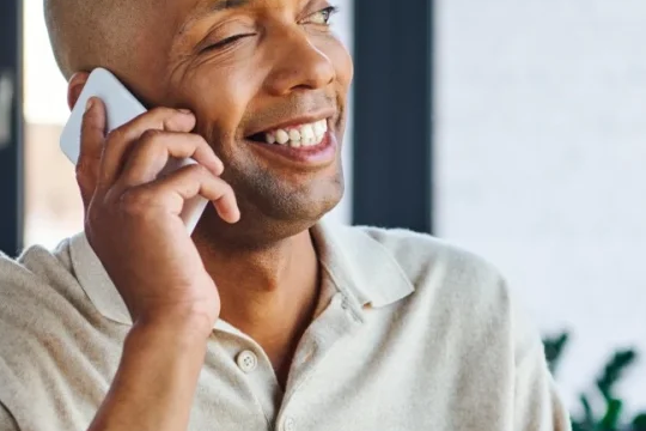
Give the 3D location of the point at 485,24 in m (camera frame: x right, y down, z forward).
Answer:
(0.39, -0.46, 3.10)

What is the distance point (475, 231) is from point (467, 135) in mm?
235

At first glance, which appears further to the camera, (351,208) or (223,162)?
(351,208)

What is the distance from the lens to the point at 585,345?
311 centimetres

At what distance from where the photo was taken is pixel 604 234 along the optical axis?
122 inches

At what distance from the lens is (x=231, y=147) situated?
1.22m

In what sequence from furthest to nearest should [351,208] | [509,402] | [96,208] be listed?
[351,208] > [509,402] > [96,208]

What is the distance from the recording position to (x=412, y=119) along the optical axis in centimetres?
298

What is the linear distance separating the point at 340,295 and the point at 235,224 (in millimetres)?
144

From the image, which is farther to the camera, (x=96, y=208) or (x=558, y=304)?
(x=558, y=304)

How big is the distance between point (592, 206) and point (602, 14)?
0.45 m

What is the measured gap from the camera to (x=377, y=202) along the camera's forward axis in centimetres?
299

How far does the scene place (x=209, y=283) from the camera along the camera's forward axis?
43.9 inches

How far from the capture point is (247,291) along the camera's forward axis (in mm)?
1300

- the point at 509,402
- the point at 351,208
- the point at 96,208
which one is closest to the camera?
the point at 96,208

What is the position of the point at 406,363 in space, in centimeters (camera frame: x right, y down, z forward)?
(9, 15, 133)

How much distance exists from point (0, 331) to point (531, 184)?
212 cm

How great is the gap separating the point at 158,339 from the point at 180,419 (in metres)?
0.07

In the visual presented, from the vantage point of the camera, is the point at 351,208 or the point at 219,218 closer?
the point at 219,218

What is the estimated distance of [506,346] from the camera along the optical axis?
1.35 meters

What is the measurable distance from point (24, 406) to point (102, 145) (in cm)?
24

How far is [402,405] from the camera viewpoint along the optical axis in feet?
4.29

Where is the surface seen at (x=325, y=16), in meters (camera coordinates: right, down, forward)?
(0.00, -0.20, 1.32)
